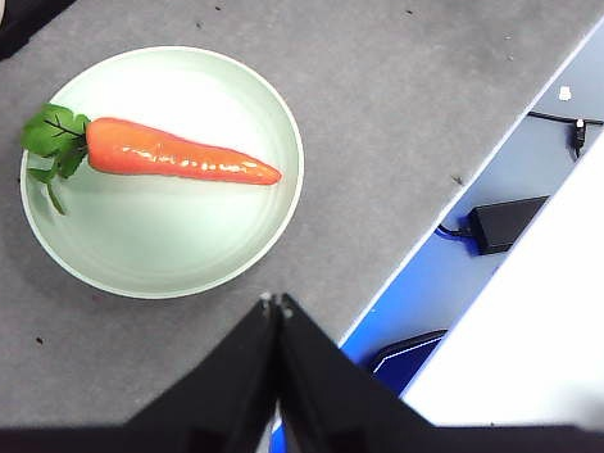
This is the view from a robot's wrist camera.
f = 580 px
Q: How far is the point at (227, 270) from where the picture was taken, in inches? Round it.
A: 16 in
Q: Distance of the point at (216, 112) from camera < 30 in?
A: yes
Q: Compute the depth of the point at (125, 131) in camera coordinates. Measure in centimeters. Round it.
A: 41 cm
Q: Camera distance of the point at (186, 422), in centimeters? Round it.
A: 8 cm
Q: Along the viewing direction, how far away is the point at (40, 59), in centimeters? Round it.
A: 47 cm
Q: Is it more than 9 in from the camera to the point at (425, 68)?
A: yes
